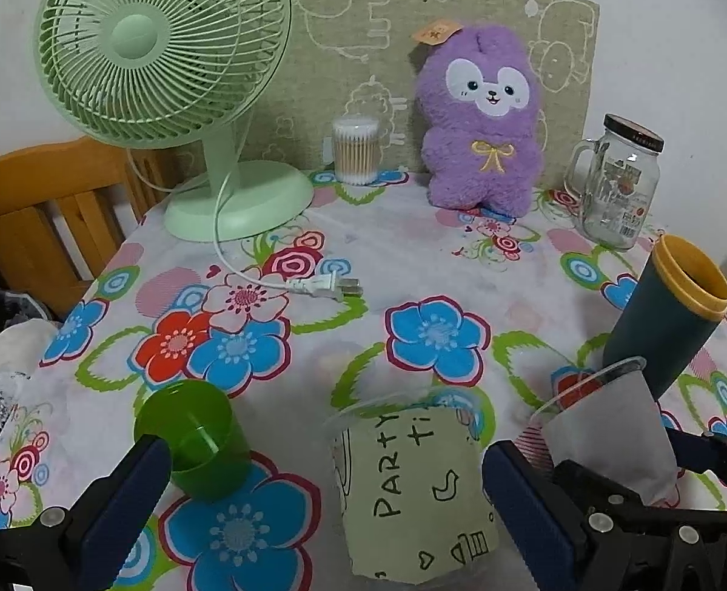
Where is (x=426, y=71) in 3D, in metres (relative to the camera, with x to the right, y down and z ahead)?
(0.073, -0.242, 0.347)

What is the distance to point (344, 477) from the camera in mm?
133

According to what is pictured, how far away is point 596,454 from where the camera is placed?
0.14m

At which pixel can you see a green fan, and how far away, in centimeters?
[174, 65], 20.6 centimeters

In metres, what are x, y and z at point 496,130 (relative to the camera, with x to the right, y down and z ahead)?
(0.137, -0.168, 0.336)

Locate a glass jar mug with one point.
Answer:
(618,179)

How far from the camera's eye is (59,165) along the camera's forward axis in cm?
40.5

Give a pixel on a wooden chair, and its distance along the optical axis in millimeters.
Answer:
(35, 210), 462 millimeters

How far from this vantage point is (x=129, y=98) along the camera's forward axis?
214 millimetres

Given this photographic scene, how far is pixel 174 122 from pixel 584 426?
33.9 cm

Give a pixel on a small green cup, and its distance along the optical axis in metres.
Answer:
(193, 439), 0.177 metres

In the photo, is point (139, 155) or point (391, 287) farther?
point (139, 155)

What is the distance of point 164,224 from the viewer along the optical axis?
377 mm

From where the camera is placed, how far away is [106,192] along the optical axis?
1.554 feet

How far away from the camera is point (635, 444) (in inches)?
5.02

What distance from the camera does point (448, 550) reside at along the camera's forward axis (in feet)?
0.33

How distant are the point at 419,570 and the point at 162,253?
35.2 cm

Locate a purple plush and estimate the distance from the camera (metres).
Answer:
(481, 113), 0.332 metres

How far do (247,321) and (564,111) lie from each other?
463 mm

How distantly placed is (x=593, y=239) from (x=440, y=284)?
22.1 centimetres

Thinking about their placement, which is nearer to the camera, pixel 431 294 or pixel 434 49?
pixel 431 294

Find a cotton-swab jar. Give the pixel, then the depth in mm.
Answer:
(354,150), 412 mm
